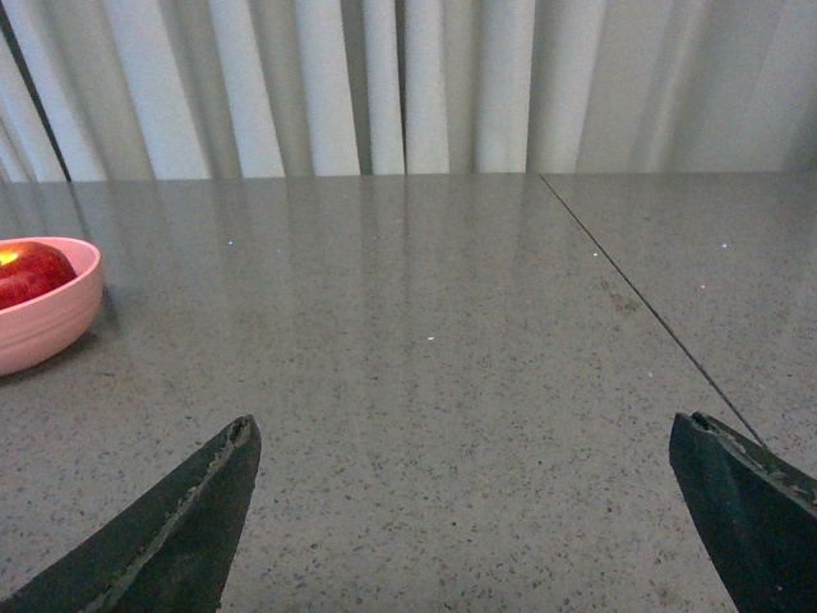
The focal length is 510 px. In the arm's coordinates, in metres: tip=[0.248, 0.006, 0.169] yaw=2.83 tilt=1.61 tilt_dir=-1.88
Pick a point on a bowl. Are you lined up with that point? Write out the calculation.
Bowl: pixel (45, 321)
Where the gripper would land if it went straight down: below the image
Error right in the image ≈ -0.227 m
Error up in the image ≈ 0.182 m
Image right, in the arm's axes = (cos(yaw), sin(yaw)) = (cos(2.83), sin(2.83)) = (-0.952, 0.307)
Image up, in the arm's axes = (-sin(yaw), cos(yaw)) = (-0.307, -0.952)
Move = error right × image right + error up × image up = -0.227 × (-0.952, 0.307) + 0.182 × (-0.307, -0.952) = (0.160, -0.243) m
Goal = tip + move = (0.248, 0.006) + (0.160, -0.243) = (0.408, -0.237) m
Distance to move = √(0.160² + (-0.243)²) = 0.291 m
Lined up (within 0.02 m)? 0.291 ≥ 0.02, so no
